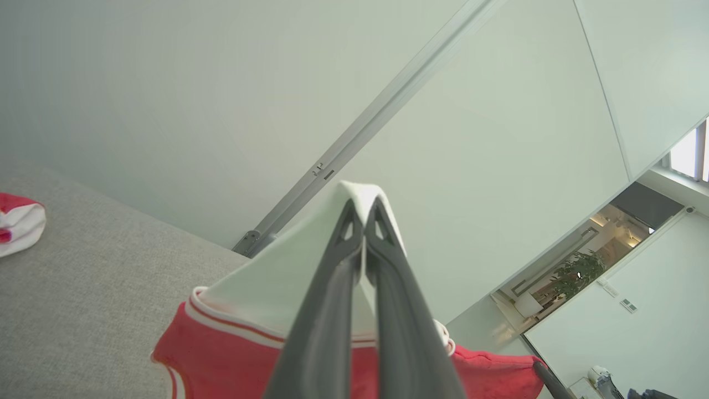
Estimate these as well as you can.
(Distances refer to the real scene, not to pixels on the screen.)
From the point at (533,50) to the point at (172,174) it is 92.9 centimetres.
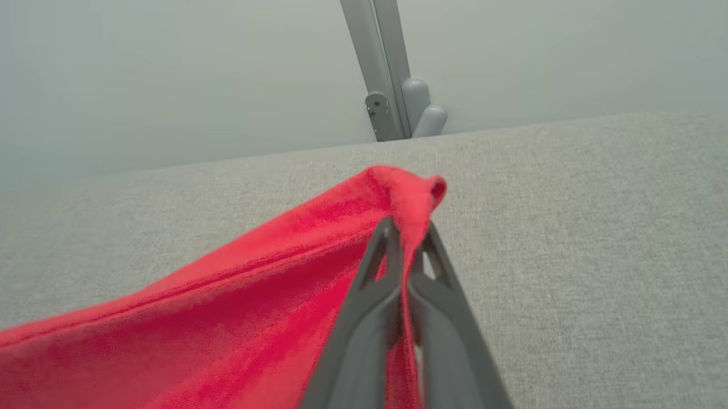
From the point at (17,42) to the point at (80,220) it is 45.5 centimetres.
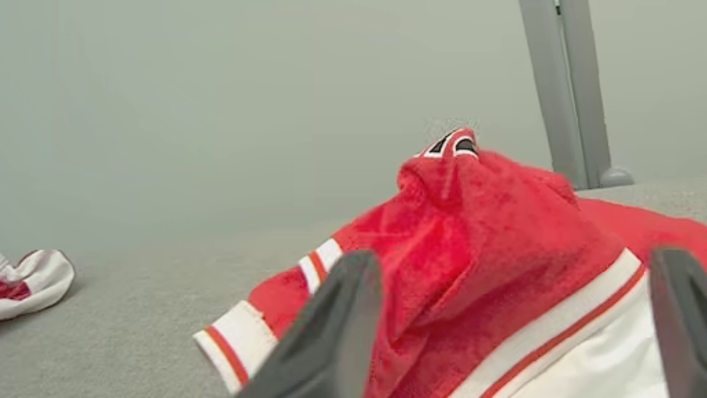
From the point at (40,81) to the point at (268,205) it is 34.4 centimetres.
